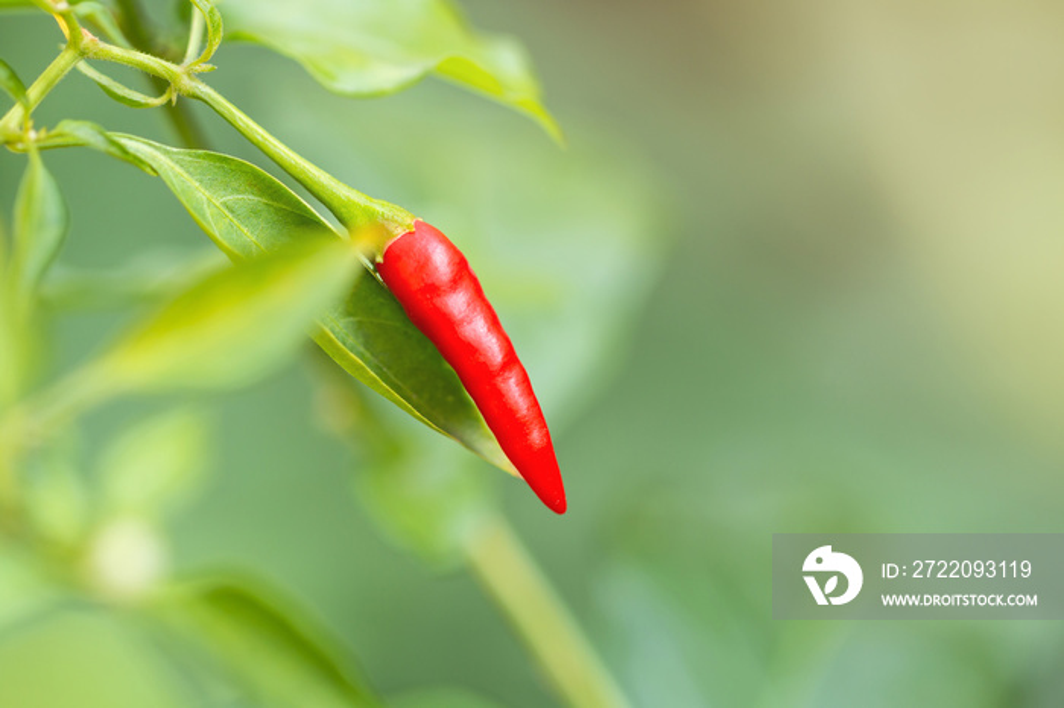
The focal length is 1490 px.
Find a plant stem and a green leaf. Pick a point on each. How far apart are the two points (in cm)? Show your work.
Plant stem: pixel (268, 143), depth ≈ 15.5 cm
Green leaf: pixel (347, 324), depth ≈ 15.5 cm
Offset in the image plane ≈ 2.0 cm
Depth offset = 15.5 − 15.5 = 0.0 cm
Distance = √(offset in the image plane² + depth offset²) = √(2.0² + 0.0²) = 2.0 cm
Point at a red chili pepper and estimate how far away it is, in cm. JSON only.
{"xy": [475, 348], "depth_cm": 15.8}
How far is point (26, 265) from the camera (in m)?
0.158
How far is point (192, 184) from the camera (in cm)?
15.7
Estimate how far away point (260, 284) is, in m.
0.129
